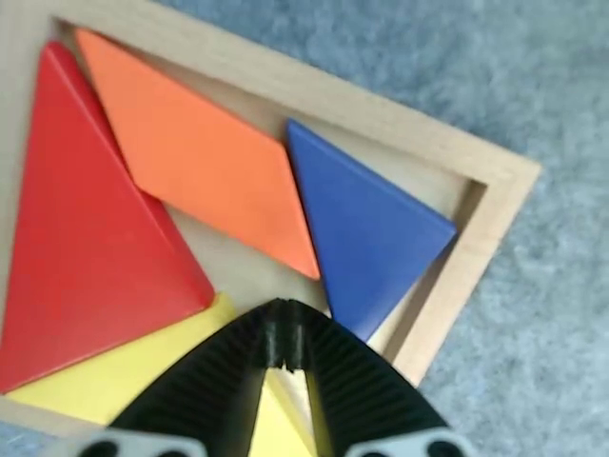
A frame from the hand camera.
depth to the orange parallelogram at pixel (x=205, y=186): 0.10m
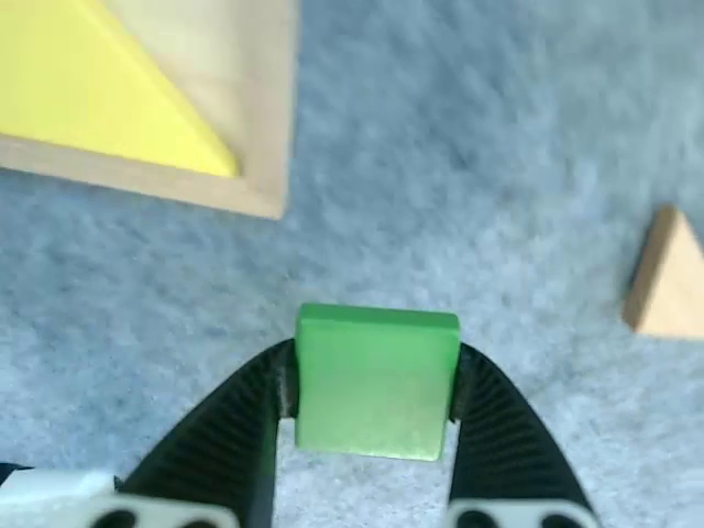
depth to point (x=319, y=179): 0.14m
